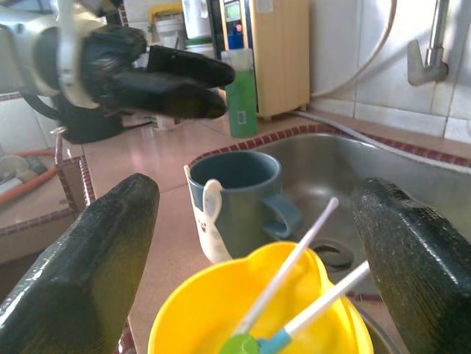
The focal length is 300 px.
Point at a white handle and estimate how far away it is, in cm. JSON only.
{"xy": [267, 295], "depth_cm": 18.3}
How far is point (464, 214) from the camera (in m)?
0.43
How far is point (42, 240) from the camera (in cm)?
63.1
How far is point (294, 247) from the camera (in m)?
0.21
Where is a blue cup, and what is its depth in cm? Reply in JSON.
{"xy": [257, 217], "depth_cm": 23.4}
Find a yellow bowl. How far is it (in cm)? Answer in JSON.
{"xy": [203, 311], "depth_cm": 18.4}
